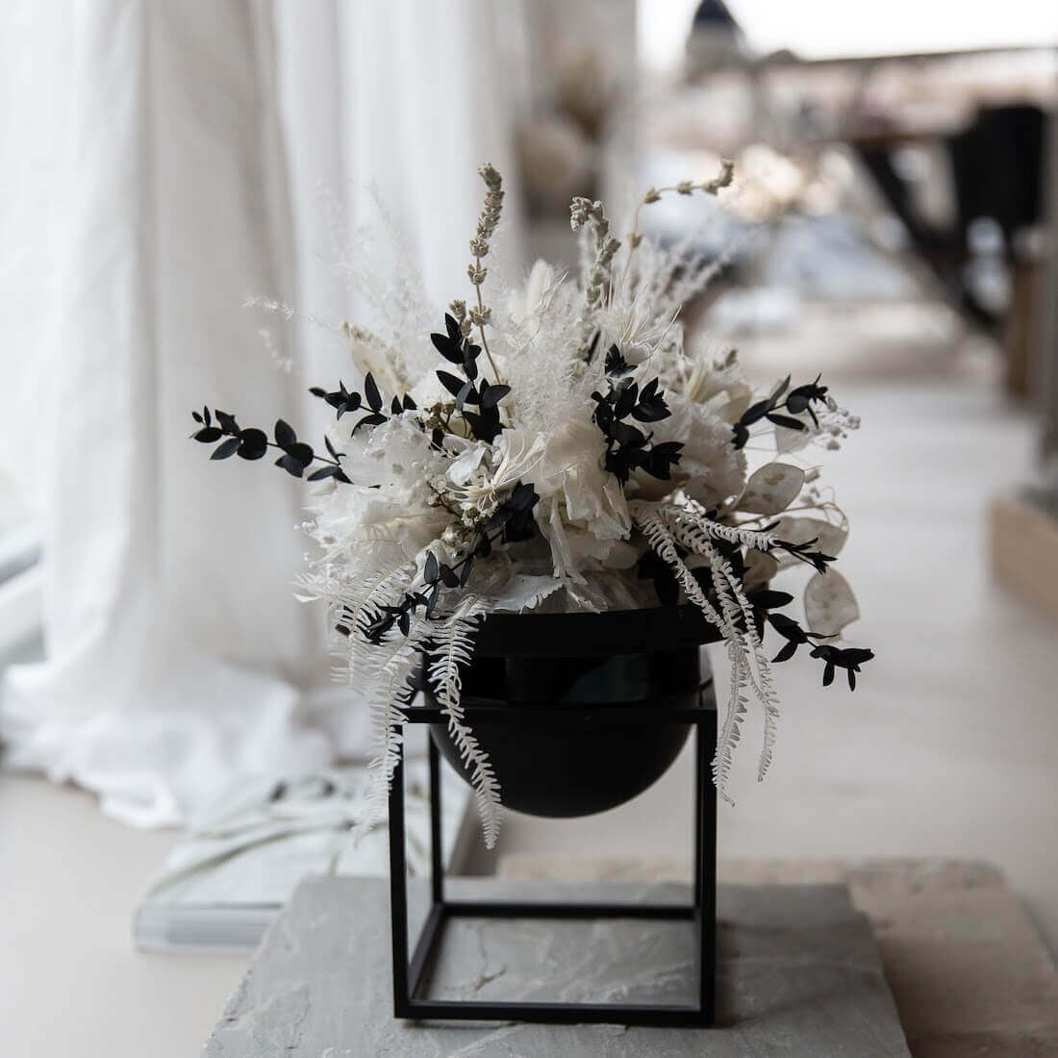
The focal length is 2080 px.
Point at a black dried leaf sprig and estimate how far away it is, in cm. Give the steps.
Position in the image: (453, 574)
Edges: (366, 638), (538, 496)
Size in pixels = sqrt((538 - 366)^2 + (638 - 496)^2) = 223 px
Physical size ≈ 9.3 cm
Distance = focal length * physical size / size in pixels = 2080 * 9.3 / 223 = 86.7 cm
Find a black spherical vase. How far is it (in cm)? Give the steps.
Position in the image: (579, 683)
Edges: (447, 759), (717, 638)
Size in pixels = sqrt((717 - 447)^2 + (759 - 638)^2) = 296 px
Physical size ≈ 12.9 cm
Distance = focal length * physical size / size in pixels = 2080 * 12.9 / 296 = 90.6 cm
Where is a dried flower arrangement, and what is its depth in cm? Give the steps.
Position in the image: (564, 486)
Edges: (214, 454), (813, 475)
Size in pixels = sqrt((813 - 214)^2 + (475 - 454)^2) = 599 px
Physical size ≈ 25.4 cm
Distance = focal length * physical size / size in pixels = 2080 * 25.4 / 599 = 88.2 cm
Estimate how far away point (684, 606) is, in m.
0.883
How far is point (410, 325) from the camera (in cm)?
95.0
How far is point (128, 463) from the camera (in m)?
1.251
